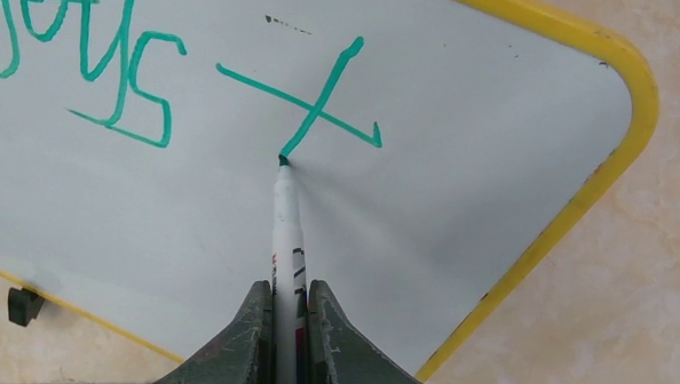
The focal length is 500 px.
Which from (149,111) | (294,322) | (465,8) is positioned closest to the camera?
(294,322)

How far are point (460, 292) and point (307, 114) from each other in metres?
0.09

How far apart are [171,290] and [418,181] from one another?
0.546 feet

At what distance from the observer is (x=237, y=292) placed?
0.25 meters

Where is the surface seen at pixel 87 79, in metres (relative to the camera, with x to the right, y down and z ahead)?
(-0.098, -0.044, 0.188)

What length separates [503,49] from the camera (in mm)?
134

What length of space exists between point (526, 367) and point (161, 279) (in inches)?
9.97

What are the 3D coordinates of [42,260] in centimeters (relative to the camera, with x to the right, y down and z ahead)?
(-18.3, 4.2, 29.0)

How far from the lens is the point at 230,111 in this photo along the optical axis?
17.6cm

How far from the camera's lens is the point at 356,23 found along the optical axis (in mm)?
142

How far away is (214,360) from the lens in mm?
80

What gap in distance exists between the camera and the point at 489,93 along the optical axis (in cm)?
14.2

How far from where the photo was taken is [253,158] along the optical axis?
7.32 inches

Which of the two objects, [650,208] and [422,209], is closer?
[422,209]

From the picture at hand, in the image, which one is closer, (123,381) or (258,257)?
(258,257)

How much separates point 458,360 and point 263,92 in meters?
0.26

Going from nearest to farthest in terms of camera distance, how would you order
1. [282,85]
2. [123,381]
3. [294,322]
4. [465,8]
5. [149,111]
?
1. [294,322]
2. [465,8]
3. [282,85]
4. [149,111]
5. [123,381]

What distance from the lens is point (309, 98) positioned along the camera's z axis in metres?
0.16

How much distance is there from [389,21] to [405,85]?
0.02m

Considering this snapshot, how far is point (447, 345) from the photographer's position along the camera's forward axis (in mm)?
216

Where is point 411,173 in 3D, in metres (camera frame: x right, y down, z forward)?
(0.023, -0.006, 0.167)

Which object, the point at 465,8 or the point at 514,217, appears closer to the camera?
the point at 465,8

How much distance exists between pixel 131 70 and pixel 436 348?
0.17 m
